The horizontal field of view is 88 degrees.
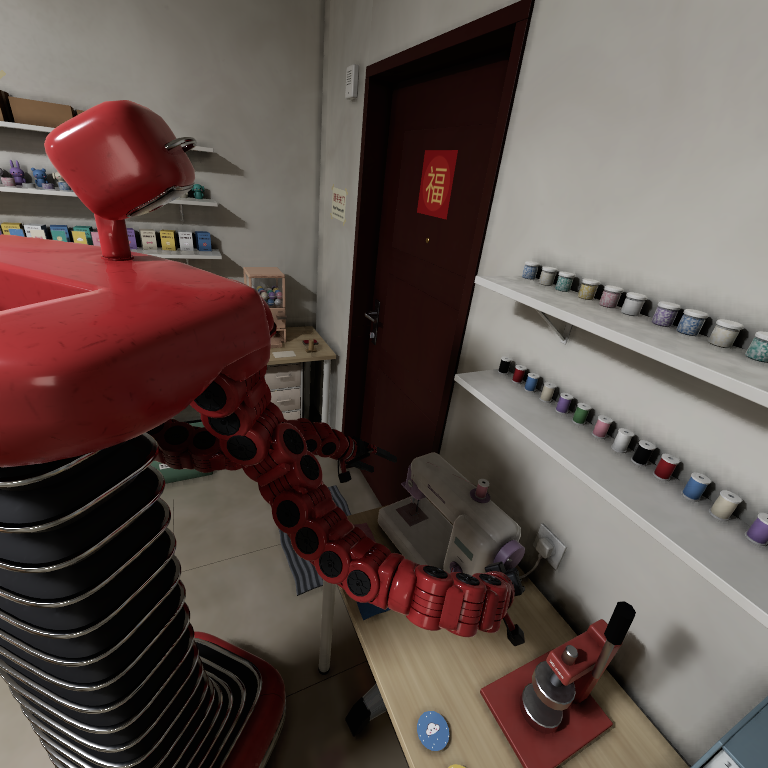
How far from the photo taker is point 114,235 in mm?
598

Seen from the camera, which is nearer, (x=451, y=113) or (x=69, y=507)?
(x=69, y=507)

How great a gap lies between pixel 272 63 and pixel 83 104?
892 mm

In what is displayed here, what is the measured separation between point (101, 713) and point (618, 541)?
103.9 centimetres

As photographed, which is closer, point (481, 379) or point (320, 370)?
point (481, 379)

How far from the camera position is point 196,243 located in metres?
2.197

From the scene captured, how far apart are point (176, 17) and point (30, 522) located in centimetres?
229.4

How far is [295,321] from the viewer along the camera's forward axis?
267.7 centimetres

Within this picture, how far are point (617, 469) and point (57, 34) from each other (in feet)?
8.480

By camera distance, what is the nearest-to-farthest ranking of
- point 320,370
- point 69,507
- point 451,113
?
point 69,507 < point 451,113 < point 320,370

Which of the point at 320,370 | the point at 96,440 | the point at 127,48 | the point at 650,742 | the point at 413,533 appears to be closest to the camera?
the point at 96,440

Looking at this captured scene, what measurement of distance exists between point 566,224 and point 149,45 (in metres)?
2.070

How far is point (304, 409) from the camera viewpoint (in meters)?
2.959

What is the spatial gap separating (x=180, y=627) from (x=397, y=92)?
77.06 inches

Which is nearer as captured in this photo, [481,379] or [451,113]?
[481,379]

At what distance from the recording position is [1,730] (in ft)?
4.200

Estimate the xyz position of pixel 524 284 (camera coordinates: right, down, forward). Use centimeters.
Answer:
(32.0, -22.6, 90.4)

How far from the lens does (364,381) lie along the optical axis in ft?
7.652

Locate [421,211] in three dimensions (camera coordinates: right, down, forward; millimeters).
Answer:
(150, -690, 1589)

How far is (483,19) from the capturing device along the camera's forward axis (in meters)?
1.037

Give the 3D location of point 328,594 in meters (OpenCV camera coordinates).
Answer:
(-0.181, 0.688, 1.300)

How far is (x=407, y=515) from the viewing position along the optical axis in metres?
1.190

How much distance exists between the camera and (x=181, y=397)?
18.21 inches
